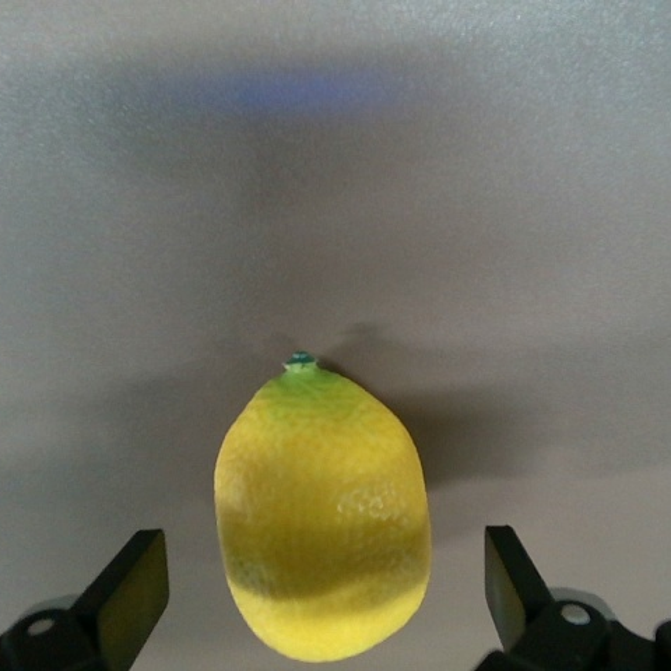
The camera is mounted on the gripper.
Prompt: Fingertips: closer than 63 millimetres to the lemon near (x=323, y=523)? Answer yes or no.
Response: Yes.

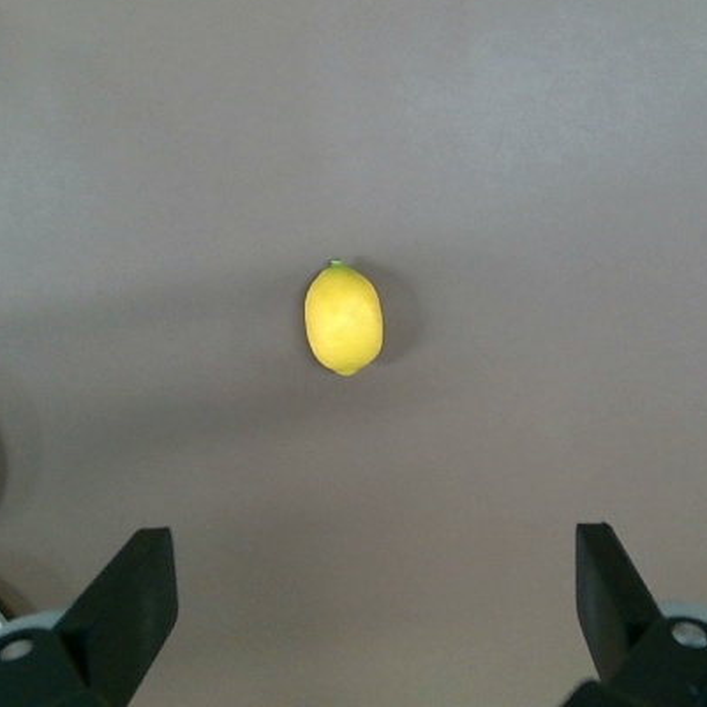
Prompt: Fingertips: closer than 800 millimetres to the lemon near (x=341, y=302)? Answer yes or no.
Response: Yes.

